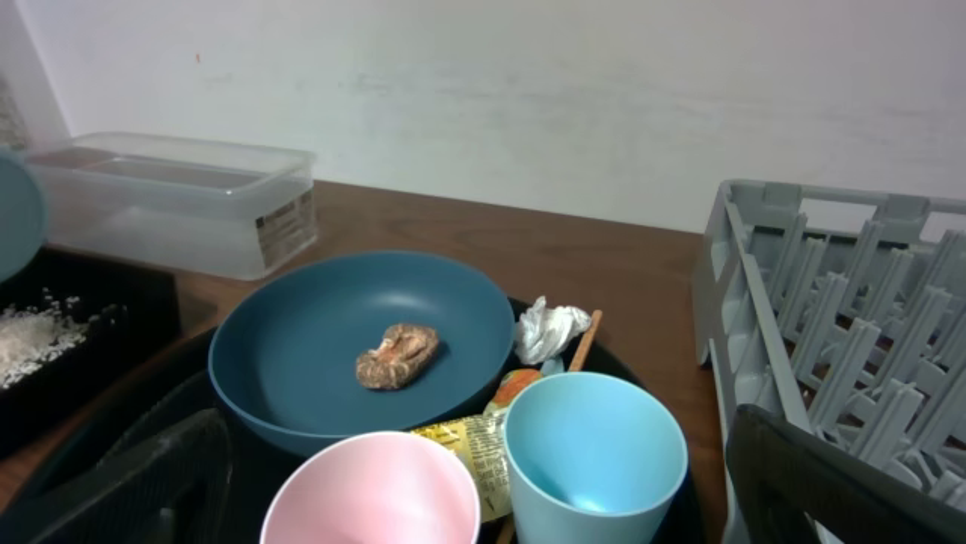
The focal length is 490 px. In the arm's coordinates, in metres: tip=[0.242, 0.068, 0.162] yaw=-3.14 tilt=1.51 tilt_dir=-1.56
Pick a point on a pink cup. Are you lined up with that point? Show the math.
Pink cup: pixel (384, 490)
Spot straight below the gripper: below the image
Error right in the image ≈ -0.045 m
Error up in the image ≈ 0.075 m
Image right, in the arm's axes = (cos(yaw), sin(yaw)) = (cos(-3.14), sin(-3.14)) = (-1.000, -0.002)
Image up, in the arm's axes = (-sin(yaw), cos(yaw)) = (0.002, -1.000)
Move = error right * image right + error up * image up = -0.045 * (-1.000, -0.002) + 0.075 * (0.002, -1.000) = (0.045, -0.075) m
New position = tip + move = (0.242, 0.068) + (0.045, -0.075) = (0.287, -0.007) m
Distance to move = sqrt(0.045^2 + (-0.075)^2) = 0.087 m
Lined up (within 0.02 m)? 0.087 >= 0.02, so no
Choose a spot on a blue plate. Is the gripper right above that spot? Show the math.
Blue plate: pixel (293, 337)
Spot straight below the gripper: below the image
Error right in the image ≈ -0.150 m
Error up in the image ≈ 0.241 m
Image right, in the arm's axes = (cos(yaw), sin(yaw)) = (cos(-3.14), sin(-3.14)) = (-1.000, -0.002)
Image up, in the arm's axes = (-sin(yaw), cos(yaw)) = (0.002, -1.000)
Move = error right * image right + error up * image up = -0.150 * (-1.000, -0.002) + 0.241 * (0.002, -1.000) = (0.150, -0.241) m
New position = tip + move = (0.242, 0.068) + (0.150, -0.241) = (0.392, -0.173) m
Distance to move = sqrt(0.150^2 + (-0.241)^2) = 0.284 m
Lined up (within 0.02 m)? 0.284 >= 0.02, so no
